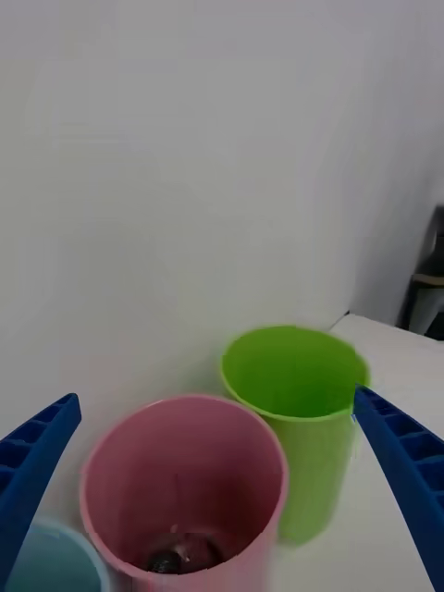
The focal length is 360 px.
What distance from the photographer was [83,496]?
270 millimetres

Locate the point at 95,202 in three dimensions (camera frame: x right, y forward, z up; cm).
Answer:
(-11.3, 32.6, 8.6)

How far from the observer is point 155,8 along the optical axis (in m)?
0.31

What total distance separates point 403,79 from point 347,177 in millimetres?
264

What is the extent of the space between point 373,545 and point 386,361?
38.4 centimetres

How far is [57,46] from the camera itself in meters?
0.27

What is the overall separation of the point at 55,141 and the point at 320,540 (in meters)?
0.52

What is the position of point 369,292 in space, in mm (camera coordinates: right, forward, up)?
(399, 973, 14)

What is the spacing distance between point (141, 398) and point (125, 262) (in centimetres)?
17.7

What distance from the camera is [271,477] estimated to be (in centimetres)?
32.1

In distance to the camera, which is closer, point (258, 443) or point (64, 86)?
point (64, 86)

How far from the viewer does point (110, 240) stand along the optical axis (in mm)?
349

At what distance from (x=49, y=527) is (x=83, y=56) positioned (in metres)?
0.35

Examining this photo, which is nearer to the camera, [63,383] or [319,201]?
[63,383]

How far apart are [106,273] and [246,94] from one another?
0.865 ft

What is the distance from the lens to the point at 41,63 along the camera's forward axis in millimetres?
262

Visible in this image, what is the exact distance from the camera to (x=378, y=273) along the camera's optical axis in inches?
38.70

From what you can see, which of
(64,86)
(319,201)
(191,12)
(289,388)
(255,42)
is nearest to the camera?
(64,86)

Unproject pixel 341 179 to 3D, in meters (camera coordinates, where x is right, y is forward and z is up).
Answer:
(0.222, 0.666, 0.217)

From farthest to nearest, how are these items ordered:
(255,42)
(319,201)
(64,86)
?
(319,201) > (255,42) > (64,86)

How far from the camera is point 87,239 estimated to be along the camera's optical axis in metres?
0.33

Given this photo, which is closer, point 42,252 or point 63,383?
point 42,252

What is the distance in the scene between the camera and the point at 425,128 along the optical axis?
921mm
